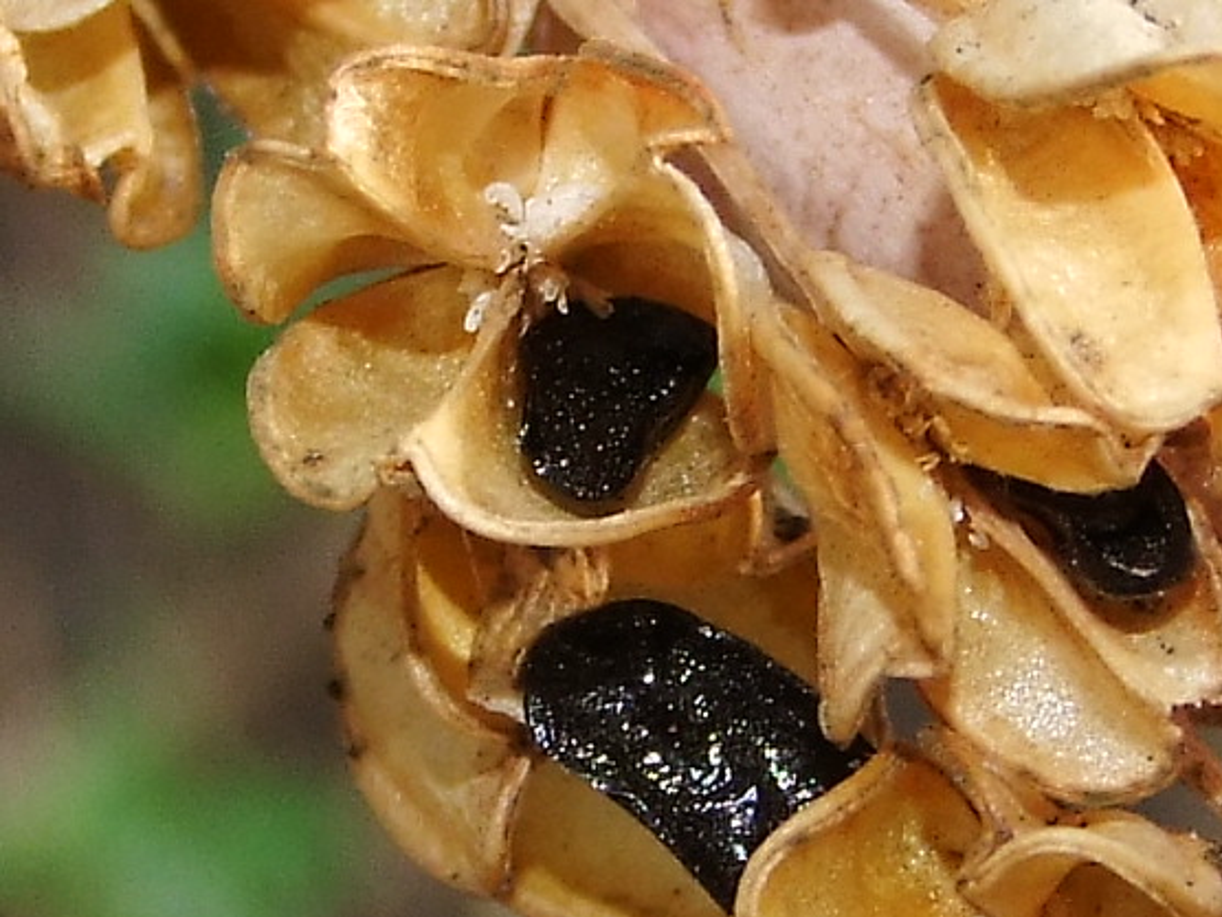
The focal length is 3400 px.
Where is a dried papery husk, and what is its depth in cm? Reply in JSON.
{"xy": [497, 783], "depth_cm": 7.9}
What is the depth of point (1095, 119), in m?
0.068
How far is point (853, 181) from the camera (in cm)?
7.5
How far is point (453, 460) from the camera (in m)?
0.071
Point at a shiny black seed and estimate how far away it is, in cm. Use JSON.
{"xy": [680, 731], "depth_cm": 7.4}
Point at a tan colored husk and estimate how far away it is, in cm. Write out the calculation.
Pixel: (484, 282)
Opposite edges: (220, 260), (765, 300)
Size in pixels = √((765 - 220)² + (300 - 260)²) = 546 px
Actual size ≈ 1.2 cm
Distance = focal length × actual size / size in pixels = 3400 × 1.2 / 546 = 7.5 cm
